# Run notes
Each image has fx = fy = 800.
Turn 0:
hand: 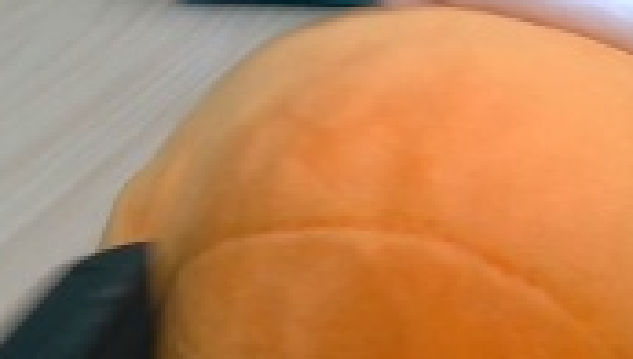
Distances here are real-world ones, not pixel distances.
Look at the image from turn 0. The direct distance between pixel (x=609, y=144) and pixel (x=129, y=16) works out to 30.2cm.
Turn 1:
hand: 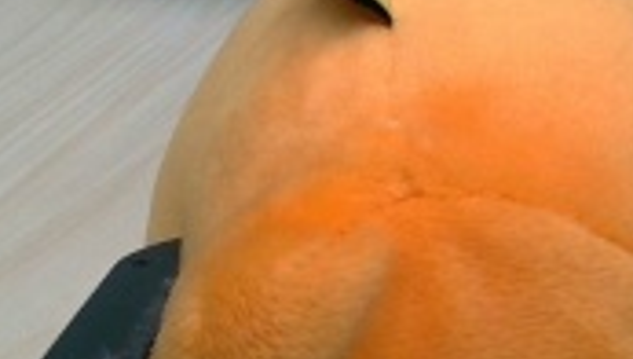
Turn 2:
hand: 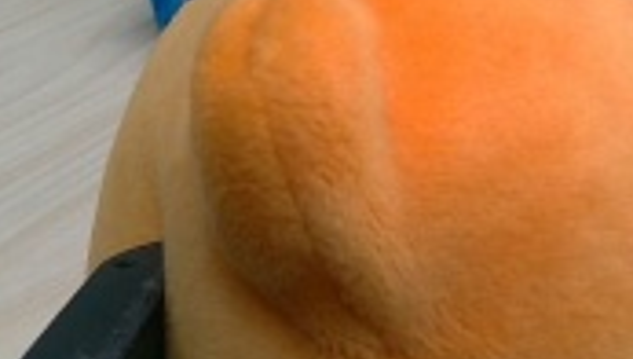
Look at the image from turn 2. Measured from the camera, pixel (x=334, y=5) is 7.5cm away.
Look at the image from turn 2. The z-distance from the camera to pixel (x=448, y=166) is 7.0cm.
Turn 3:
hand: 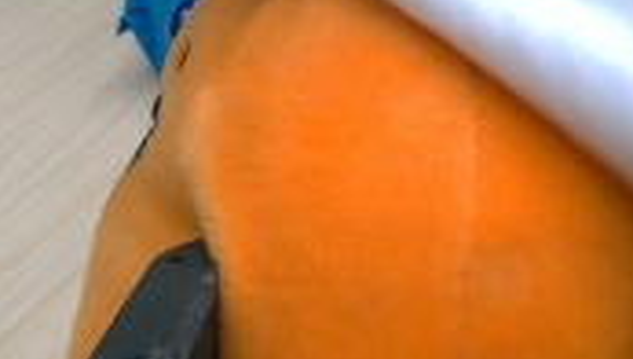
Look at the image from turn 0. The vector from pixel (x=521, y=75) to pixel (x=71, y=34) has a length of 28.1cm.
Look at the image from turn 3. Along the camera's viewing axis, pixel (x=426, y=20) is 8.1cm out.
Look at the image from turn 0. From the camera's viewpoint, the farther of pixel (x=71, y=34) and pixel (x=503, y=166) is pixel (x=71, y=34).
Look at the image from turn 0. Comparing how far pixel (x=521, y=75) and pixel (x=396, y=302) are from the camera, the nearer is pixel (x=396, y=302).
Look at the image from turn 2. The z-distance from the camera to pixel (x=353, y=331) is 7.0cm.
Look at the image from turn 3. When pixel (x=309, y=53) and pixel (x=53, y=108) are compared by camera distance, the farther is pixel (x=53, y=108).
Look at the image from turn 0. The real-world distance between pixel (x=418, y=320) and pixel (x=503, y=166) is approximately 1.8cm.
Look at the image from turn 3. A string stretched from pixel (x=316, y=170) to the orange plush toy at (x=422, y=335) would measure 1.9cm.
